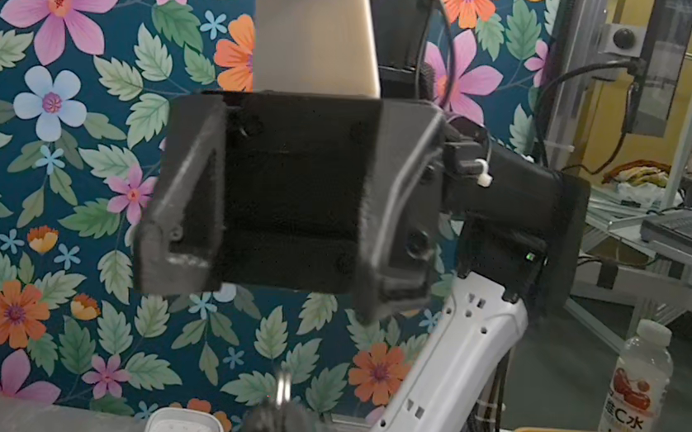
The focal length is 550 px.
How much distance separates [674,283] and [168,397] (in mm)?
689

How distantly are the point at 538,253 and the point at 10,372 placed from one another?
0.674 metres

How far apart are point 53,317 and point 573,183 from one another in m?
0.645

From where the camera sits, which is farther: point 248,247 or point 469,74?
point 469,74

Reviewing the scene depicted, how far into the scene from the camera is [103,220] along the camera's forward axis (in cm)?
70.7

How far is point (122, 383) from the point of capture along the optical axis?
770mm

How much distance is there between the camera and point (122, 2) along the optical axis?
2.076ft

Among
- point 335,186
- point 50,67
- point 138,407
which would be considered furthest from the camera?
point 138,407

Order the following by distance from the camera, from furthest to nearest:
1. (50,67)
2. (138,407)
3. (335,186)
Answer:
(138,407)
(50,67)
(335,186)

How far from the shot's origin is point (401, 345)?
2.721 ft

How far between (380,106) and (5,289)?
27.30 inches

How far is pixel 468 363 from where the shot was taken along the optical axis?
510mm

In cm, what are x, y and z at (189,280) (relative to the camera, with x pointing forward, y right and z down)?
(17.8, -5.1, 1.8)

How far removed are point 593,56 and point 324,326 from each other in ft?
1.603

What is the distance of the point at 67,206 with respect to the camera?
692 millimetres

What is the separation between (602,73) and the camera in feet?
2.421

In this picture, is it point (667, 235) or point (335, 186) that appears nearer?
point (335, 186)

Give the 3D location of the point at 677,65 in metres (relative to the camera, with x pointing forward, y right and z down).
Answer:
(0.737, 0.415, -0.184)

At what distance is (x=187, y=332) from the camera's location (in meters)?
0.769

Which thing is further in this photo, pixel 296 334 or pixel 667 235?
pixel 296 334

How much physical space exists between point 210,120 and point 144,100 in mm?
537

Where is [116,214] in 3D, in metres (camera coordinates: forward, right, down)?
(0.707, -0.305, -0.003)

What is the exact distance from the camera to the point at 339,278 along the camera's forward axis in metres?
0.219
